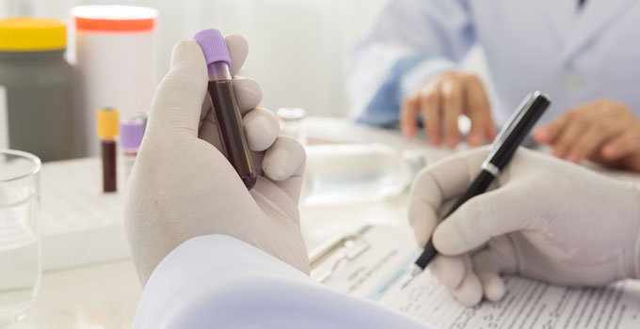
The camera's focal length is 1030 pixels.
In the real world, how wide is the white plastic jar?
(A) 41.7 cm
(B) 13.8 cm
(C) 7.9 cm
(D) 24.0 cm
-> (C)
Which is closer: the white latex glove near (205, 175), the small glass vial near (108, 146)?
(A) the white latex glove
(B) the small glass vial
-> (A)
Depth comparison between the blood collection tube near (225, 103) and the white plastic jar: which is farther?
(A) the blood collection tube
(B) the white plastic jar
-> (B)
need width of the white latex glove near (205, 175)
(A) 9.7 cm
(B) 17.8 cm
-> (A)
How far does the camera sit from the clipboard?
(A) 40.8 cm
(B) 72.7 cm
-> (B)
